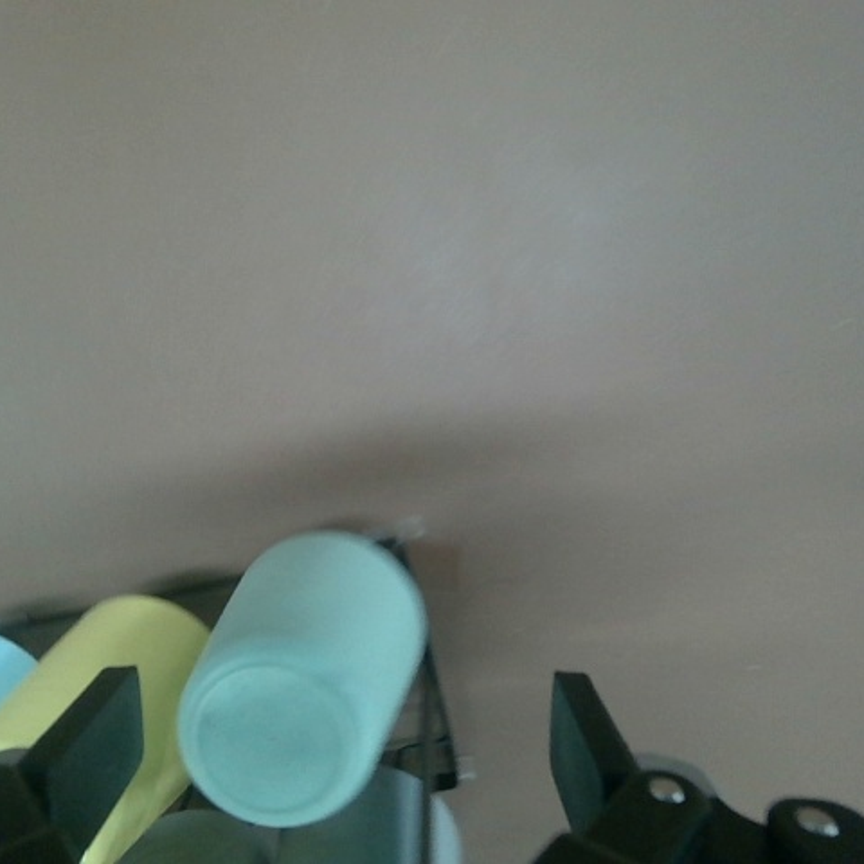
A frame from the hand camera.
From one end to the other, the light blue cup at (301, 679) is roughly 10.6 centimetres.
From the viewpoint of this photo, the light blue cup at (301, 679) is 20.0 centimetres away.
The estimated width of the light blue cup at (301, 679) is 6.5 centimetres.
